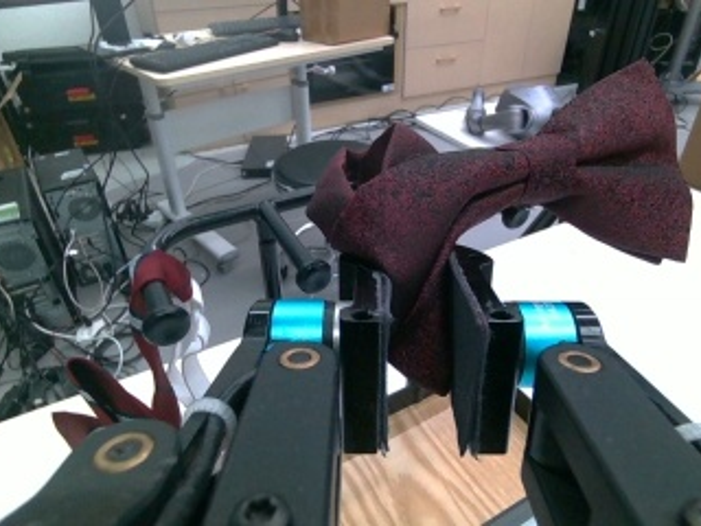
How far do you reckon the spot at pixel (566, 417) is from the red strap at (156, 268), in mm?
Approximately 131 mm.
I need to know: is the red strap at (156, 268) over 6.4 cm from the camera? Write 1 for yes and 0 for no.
1
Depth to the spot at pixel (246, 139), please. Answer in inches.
Approximately 98.7 in.
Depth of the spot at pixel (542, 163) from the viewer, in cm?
Approximately 10.5 cm.
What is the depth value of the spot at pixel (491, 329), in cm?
Approximately 7.9 cm.
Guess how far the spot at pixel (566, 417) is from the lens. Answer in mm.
Approximately 61 mm.
